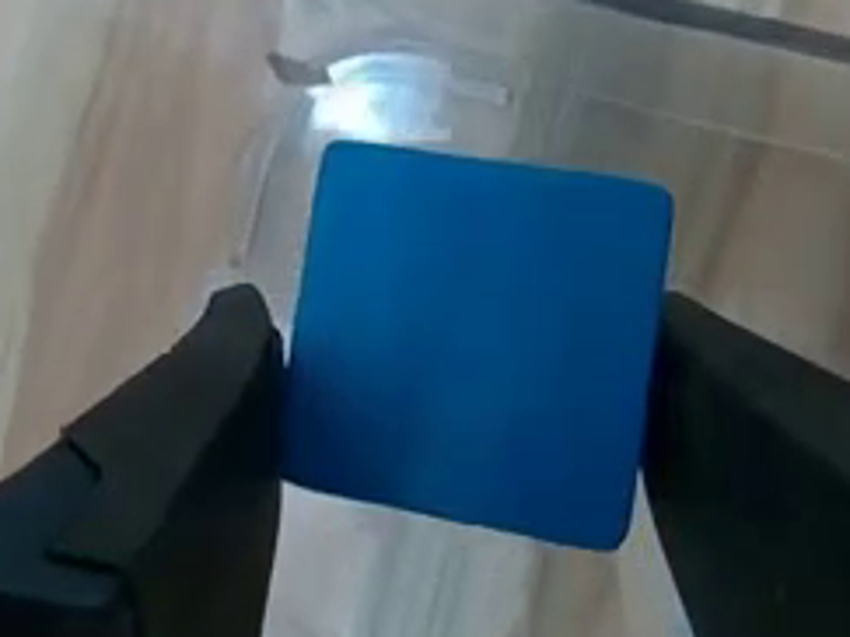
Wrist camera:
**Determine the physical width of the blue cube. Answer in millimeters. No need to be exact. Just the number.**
30

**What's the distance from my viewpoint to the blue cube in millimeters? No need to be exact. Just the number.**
96

